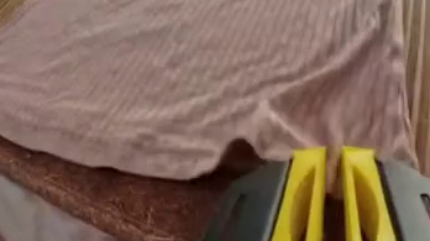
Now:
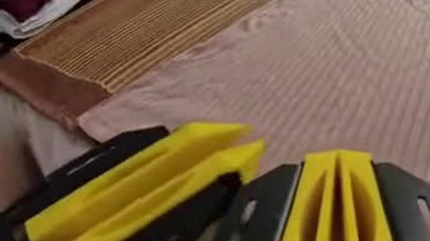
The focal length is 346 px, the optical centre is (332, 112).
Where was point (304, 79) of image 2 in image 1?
[50, 39]
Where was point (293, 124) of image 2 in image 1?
[28, 78]
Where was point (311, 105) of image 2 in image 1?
[43, 61]
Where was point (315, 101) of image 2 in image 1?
[47, 57]
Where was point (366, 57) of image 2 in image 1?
[97, 10]
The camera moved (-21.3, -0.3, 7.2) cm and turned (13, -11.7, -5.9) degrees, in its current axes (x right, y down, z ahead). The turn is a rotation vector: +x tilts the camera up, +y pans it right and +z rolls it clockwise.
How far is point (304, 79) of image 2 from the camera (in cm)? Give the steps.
In image 1: (50, 39)
Lens distortion: too large to triangulate
Depth by eye ≈ 30.2 cm
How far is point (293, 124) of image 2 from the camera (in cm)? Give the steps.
In image 1: (28, 78)
Lens distortion: too large to triangulate
Depth by eye ≈ 25.5 cm
